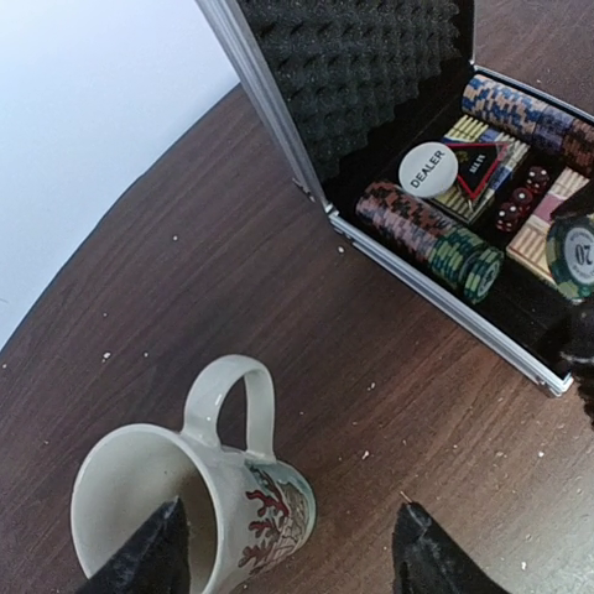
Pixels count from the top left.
A robot must reject the incorrect claim about distance to the camera. Which does it reject: the white patterned mug @ (x=262, y=507) is nearer or the white dealer button @ (x=427, y=170) is nearer?
[A] the white patterned mug is nearer
[B] the white dealer button is nearer
Answer:
B
At a constant speed, which of the white dealer button @ (x=427, y=170) or the white patterned mug @ (x=262, y=507) would the camera reach later if heading straight for it?
[A] the white dealer button
[B] the white patterned mug
Answer:
A
Where should a text box go to avoid covering the white dealer button @ (x=427, y=170), left or right?
[A] left
[B] right
Answer:
A
Shove the white patterned mug @ (x=262, y=507) toward the white dealer button @ (x=427, y=170): does it go right or left in this picture?
[A] right
[B] left
Answer:
A
